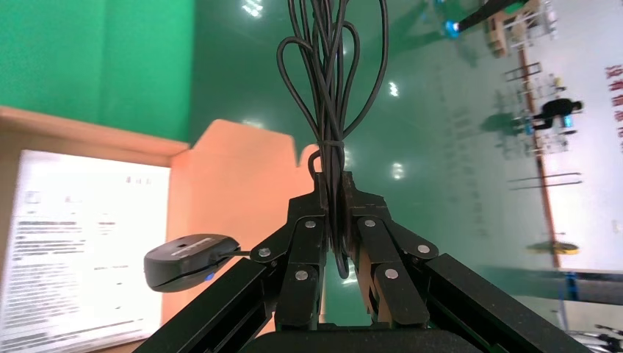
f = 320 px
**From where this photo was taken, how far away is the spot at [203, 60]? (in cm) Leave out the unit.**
49

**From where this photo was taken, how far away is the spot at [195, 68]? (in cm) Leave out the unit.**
48

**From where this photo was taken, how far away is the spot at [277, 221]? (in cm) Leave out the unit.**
48

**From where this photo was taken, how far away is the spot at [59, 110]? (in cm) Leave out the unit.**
35

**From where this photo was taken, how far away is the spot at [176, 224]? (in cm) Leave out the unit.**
39

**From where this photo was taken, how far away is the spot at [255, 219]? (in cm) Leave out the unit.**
45

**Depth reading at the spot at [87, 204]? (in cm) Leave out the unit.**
35

